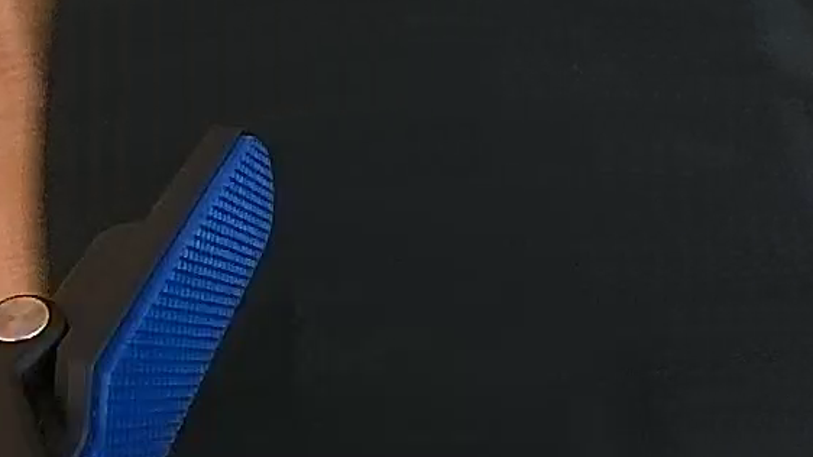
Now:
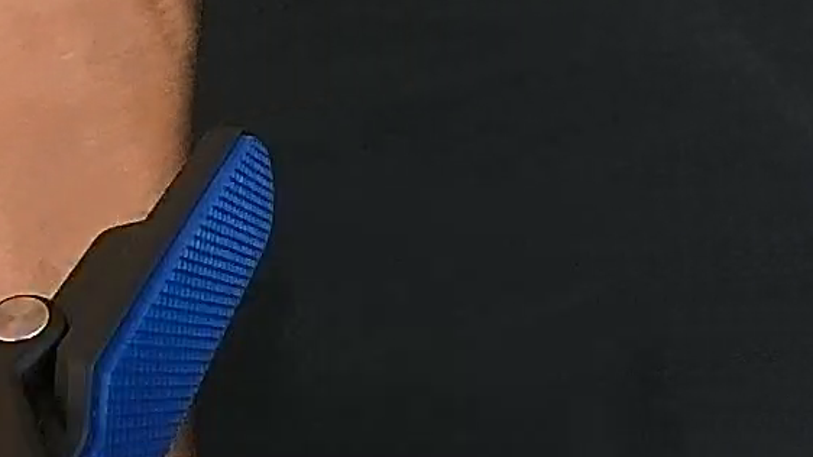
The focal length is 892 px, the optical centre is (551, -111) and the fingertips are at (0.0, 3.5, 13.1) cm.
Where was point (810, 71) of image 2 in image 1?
[697, 91]
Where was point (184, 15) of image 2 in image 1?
[34, 82]
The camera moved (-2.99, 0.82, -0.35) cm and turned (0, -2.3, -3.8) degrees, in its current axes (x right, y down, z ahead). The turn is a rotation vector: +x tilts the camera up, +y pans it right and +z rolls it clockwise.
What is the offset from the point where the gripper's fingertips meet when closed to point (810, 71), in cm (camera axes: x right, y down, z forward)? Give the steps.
Same point in image 1: (697, 91)
Lens distortion: too large to triangulate
Estimated depth ≈ 26.6 cm
Right of the camera ≈ 8.1 cm
Down from the camera ≈ 5.7 cm
From the fingertips = (right, down, depth) - fingertips = (8.1, 5.7, 26.6) - (0.0, 3.5, 13.1) = (8.1, 2.2, 13.5) cm
Between the fingers? no
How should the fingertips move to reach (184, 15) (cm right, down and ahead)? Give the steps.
Same point in image 1: (34, 82)
Lens distortion: too large to triangulate
Estimated depth ≈ 17.6 cm
Right of the camera ≈ -7.8 cm
Down from the camera ≈ 2.7 cm
From the fingertips = (right, down, depth) - fingertips = (-7.8, 2.7, 17.6) - (0.0, 3.5, 13.1) = (-7.8, -0.8, 4.5) cm
Between the fingers? no
